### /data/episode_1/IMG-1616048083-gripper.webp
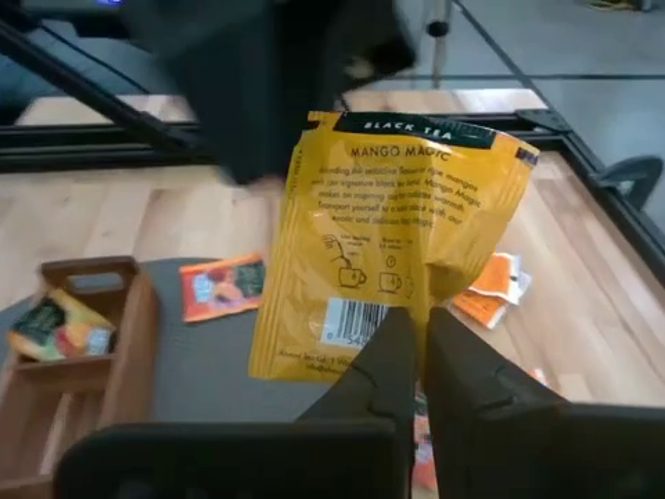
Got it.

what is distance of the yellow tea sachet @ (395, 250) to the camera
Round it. roughly 11 centimeters
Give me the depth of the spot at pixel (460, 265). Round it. roughly 10 centimeters
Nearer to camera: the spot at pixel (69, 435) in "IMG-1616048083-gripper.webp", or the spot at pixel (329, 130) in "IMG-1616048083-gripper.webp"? the spot at pixel (329, 130) in "IMG-1616048083-gripper.webp"
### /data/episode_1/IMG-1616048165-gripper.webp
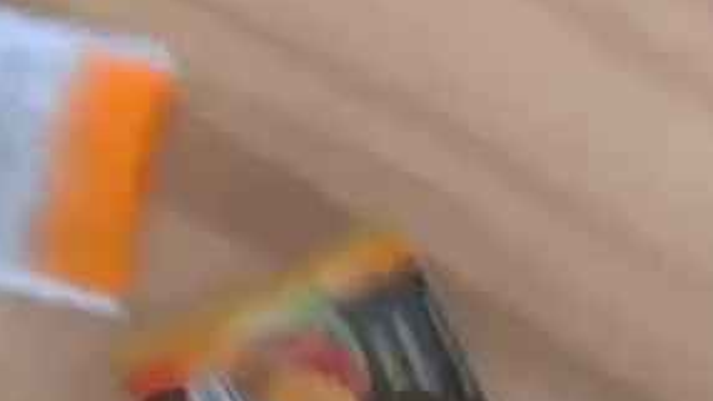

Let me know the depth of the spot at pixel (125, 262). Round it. roughly 18 centimeters
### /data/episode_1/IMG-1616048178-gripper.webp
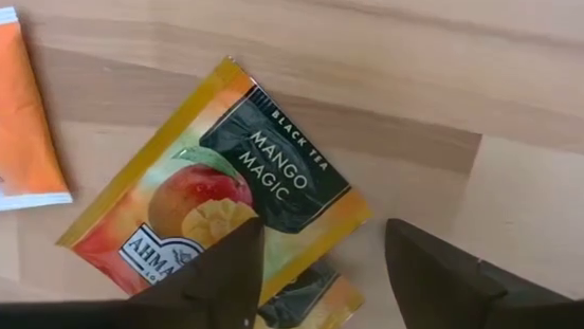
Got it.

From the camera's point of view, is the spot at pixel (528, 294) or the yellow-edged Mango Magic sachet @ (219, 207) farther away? the yellow-edged Mango Magic sachet @ (219, 207)
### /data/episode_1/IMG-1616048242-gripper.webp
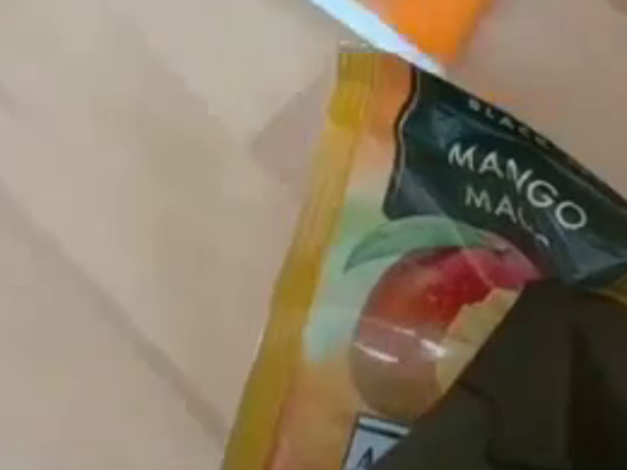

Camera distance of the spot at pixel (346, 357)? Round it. roughly 11 centimeters
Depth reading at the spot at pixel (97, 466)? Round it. roughly 19 centimeters
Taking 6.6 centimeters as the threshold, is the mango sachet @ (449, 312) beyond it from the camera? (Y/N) Y
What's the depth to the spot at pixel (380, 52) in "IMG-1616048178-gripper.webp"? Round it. roughly 10 centimeters
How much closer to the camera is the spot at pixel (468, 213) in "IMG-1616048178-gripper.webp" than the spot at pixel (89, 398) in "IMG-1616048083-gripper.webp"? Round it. 24 centimeters
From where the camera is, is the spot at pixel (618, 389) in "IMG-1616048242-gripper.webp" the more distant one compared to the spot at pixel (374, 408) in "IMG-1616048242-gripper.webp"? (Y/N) N
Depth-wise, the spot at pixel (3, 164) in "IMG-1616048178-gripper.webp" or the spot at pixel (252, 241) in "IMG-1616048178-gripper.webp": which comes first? the spot at pixel (252, 241) in "IMG-1616048178-gripper.webp"
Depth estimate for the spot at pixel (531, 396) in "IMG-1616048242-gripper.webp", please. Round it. roughly 7 centimeters
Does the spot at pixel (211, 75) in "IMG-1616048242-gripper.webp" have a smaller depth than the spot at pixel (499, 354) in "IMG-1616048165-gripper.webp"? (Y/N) Y
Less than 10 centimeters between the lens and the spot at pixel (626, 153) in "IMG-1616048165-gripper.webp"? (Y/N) N
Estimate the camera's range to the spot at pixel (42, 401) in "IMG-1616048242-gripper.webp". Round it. roughly 19 centimeters
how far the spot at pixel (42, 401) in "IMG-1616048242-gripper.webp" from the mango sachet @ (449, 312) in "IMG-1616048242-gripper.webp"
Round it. roughly 12 centimeters
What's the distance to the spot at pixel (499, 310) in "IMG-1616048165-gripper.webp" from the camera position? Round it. roughly 20 centimeters
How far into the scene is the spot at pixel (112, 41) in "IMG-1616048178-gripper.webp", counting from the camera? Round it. roughly 11 centimeters
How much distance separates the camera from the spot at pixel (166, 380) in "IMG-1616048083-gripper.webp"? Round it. roughly 36 centimeters
